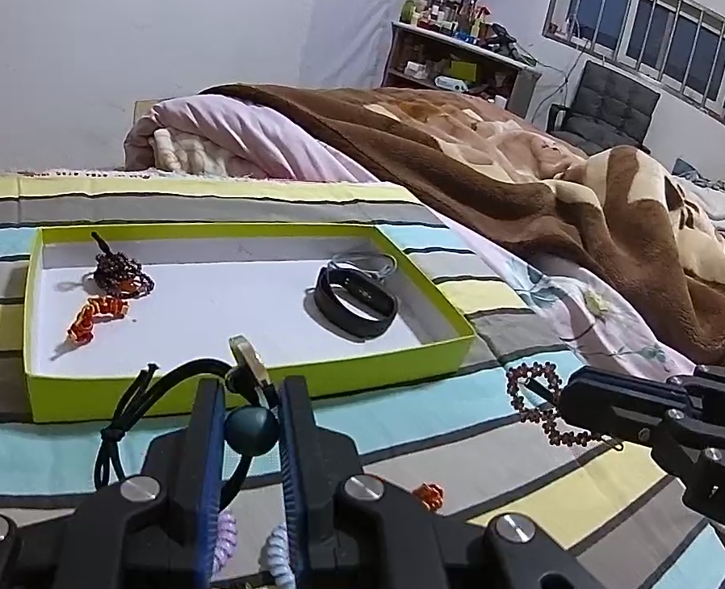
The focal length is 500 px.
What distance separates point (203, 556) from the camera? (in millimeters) 69
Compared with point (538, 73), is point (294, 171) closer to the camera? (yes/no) Yes
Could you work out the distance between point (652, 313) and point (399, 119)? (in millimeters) 594
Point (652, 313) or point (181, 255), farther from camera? point (652, 313)
